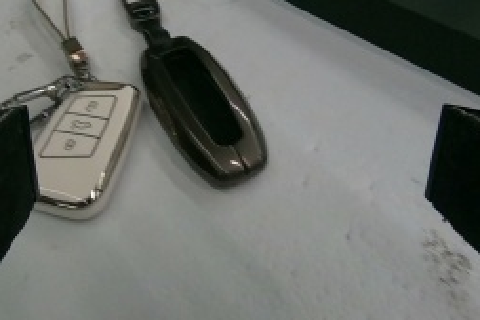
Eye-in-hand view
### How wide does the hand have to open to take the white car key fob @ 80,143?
Maybe 39mm.

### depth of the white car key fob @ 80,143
Close to 178mm.

